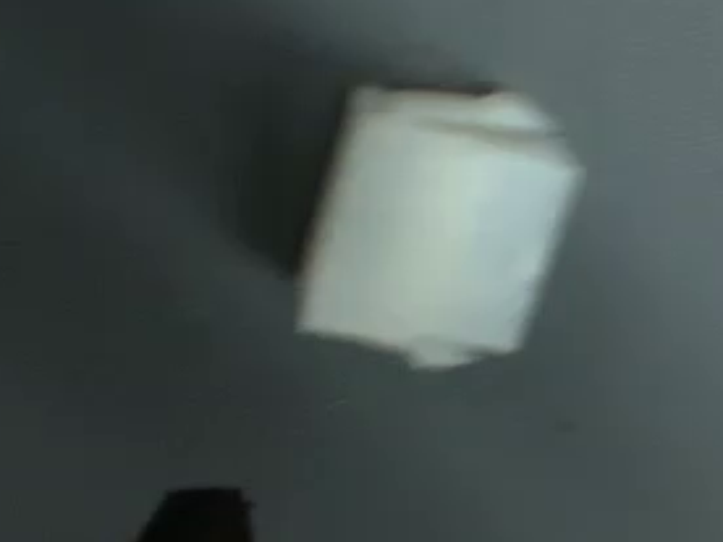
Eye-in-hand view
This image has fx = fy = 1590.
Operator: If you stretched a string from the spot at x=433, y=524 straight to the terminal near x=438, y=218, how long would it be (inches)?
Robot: Roughly 1.7 inches in a straight line.
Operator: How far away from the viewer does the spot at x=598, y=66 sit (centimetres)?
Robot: That's 16.7 centimetres.
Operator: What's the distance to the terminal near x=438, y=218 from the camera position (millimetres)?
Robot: The camera is 162 millimetres from the terminal near x=438, y=218.
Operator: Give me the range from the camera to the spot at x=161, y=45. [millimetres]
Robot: Looks like 162 millimetres.
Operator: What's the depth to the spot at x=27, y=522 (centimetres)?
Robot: The camera is 18.2 centimetres from the spot at x=27, y=522.
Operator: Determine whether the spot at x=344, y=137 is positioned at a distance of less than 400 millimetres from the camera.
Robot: Yes.
